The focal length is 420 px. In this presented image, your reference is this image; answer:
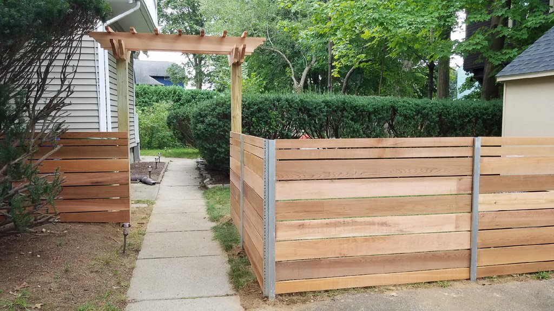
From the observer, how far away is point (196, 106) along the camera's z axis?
9898 mm

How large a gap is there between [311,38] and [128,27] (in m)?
9.56

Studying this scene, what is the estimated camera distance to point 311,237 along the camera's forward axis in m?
3.50

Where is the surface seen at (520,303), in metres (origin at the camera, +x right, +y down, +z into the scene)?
(2.01, 1.23, 3.46)

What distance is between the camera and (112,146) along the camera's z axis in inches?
218

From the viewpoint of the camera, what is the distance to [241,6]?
23.4 metres

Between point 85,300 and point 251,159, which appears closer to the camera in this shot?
point 85,300

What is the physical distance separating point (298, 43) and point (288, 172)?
19.9 metres

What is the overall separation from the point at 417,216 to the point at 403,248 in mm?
307

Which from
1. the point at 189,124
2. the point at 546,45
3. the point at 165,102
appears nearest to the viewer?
the point at 546,45

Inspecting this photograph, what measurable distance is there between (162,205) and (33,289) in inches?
156

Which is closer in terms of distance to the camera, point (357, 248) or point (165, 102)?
point (357, 248)

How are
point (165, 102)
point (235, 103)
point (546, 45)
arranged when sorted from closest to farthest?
point (235, 103), point (546, 45), point (165, 102)

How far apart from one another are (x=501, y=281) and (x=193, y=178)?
7.77 meters

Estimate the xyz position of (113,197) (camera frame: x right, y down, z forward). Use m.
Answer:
(-2.19, 0.56, 5.64)

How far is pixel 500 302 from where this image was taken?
11.4 ft

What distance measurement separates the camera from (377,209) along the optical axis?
366cm

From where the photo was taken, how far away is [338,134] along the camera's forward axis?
30.6 ft

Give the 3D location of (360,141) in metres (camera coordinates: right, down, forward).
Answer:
(0.71, -0.12, 3.61)

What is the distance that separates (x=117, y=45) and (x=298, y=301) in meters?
3.98

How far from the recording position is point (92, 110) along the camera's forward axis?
25.8 ft

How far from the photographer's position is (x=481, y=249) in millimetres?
3934

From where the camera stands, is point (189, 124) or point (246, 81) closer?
point (189, 124)
